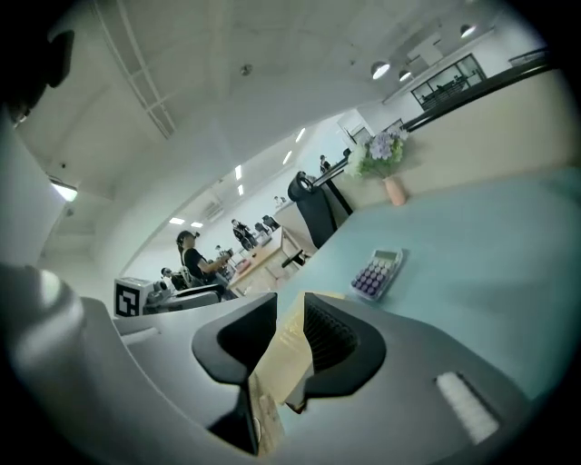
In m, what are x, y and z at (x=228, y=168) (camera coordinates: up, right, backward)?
(1.089, -1.151, -2.263)

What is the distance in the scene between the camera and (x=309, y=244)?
6.500 feet

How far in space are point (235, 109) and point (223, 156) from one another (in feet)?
3.251

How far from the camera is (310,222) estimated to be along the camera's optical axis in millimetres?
1093

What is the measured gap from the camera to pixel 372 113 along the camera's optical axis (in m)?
3.677

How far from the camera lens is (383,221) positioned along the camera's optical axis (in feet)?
1.627

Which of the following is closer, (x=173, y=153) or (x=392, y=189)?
(x=392, y=189)

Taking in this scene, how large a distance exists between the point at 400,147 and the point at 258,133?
8.921 ft

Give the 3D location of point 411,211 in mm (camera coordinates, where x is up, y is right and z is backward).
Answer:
(62, 445, -407)

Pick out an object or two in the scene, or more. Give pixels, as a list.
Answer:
- book (277,355)

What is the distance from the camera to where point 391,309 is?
0.746ft

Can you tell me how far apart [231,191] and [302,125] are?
3978mm

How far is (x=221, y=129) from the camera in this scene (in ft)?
6.661

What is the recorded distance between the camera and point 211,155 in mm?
2077

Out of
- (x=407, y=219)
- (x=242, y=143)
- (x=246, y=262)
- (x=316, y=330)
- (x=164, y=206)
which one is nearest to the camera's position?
(x=316, y=330)

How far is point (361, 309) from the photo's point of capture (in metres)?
0.072

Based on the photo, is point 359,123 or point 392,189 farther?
point 359,123

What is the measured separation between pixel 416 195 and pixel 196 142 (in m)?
3.007
